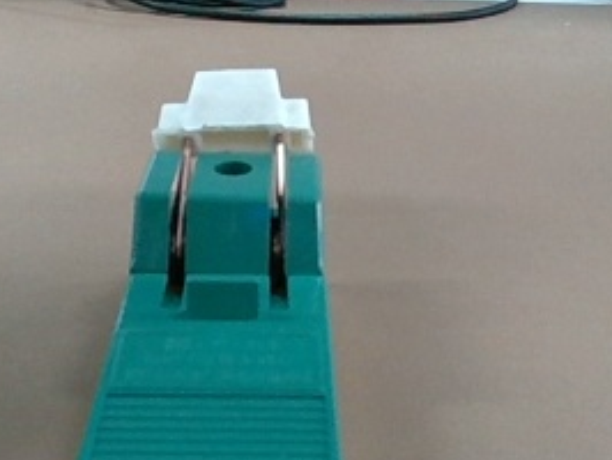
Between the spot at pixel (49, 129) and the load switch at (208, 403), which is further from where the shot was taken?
The spot at pixel (49, 129) lies farther out.
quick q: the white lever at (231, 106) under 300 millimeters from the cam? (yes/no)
yes
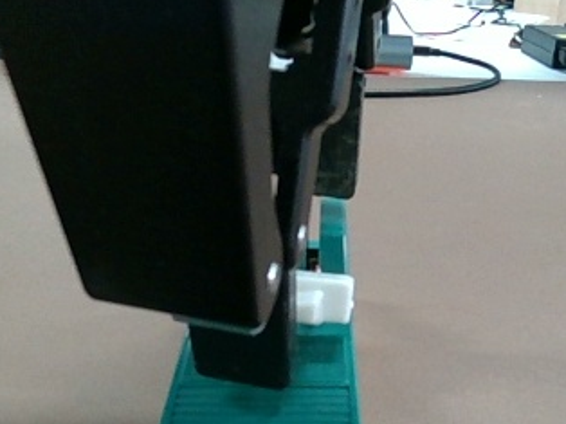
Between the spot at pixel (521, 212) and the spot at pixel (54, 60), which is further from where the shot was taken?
The spot at pixel (521, 212) lies farther out.
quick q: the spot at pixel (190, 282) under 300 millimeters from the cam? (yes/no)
yes
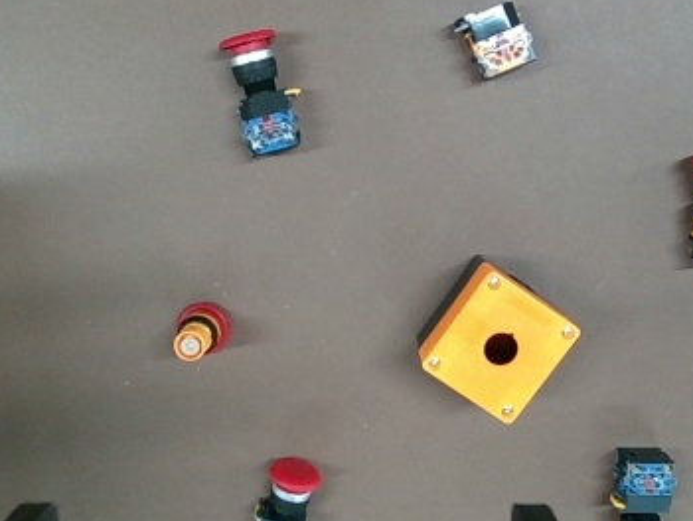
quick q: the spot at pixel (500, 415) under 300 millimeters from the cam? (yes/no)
no
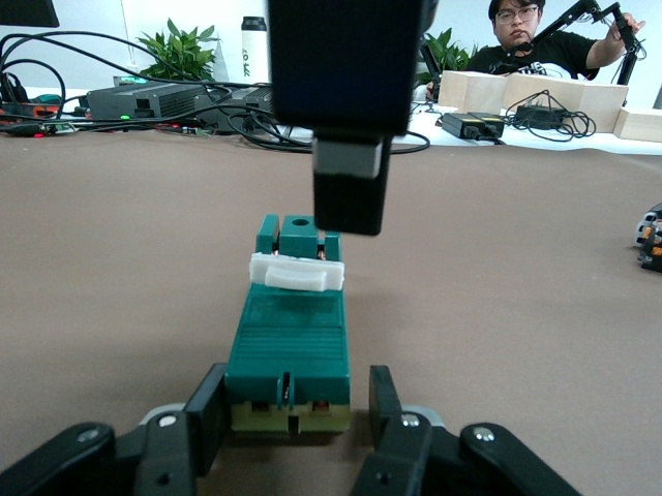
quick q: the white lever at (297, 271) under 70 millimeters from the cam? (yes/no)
no
